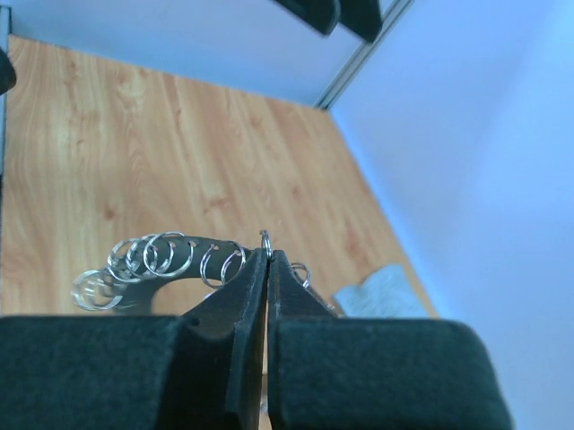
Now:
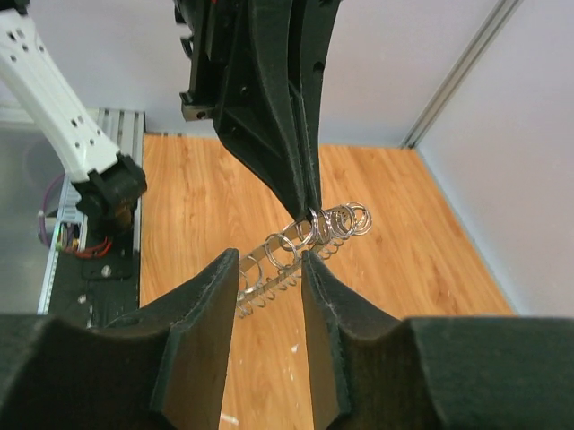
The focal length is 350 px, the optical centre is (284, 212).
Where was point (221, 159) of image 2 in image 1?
[120, 84]
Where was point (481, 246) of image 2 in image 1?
[385, 206]
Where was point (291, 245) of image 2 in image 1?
moved
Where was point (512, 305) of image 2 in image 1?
[410, 258]
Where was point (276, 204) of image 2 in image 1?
[187, 143]
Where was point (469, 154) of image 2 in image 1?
[380, 117]
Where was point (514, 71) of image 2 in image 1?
[426, 39]
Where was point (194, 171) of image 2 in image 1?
[83, 92]
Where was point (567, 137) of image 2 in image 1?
[466, 103]
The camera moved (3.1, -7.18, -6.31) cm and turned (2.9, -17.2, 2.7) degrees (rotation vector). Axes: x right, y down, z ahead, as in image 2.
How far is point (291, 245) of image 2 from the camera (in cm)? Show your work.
Match in image 1: it moved, so can't triangulate
Depth by eye ≈ 20.8 cm
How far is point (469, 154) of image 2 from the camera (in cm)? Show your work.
Match in image 1: (380, 117)
Lens distortion: small
With the camera's turn undone = (380, 117) rotated by (-2.9, 17.2, -2.7) degrees = (500, 116)
Shift in y = 116 - 154 = -38 px
Pixels from centre = 116 - 212 = -96 px
Depth = (focal length · move down - pixels from centre · move ahead) / shift = (350 · (-7.18) - (-96) · (-6.31)) / (-38) = (-2513 - 605.76) / (-38) = -3118.76 / (-38) = 82.1 cm
